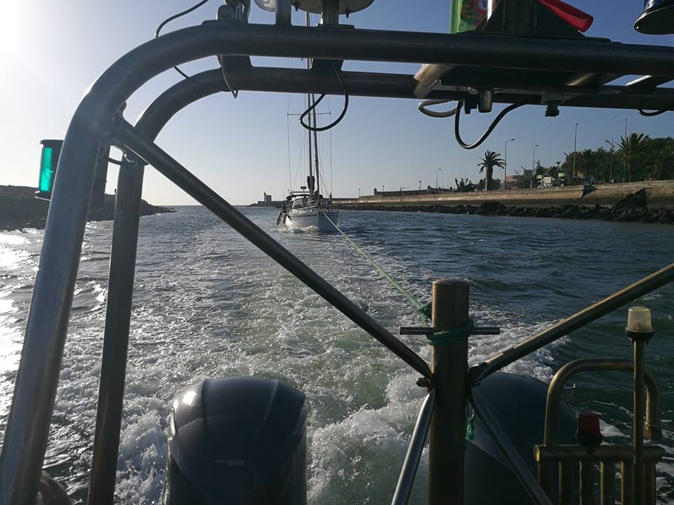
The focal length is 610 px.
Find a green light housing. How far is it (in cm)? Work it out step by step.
Pixel: (53, 163)
Endpoints: (40, 165), (105, 179)
Apparent size = √((105 - 40)² + (179 - 165)²) = 66 px
Actual size ≈ 18.6 cm
Depth = focal length × actual size / apparent size = 610 × 18.6 / 66 = 171.9 cm
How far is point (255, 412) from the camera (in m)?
2.289
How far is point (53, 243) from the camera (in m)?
1.536
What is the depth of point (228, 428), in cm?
223.1
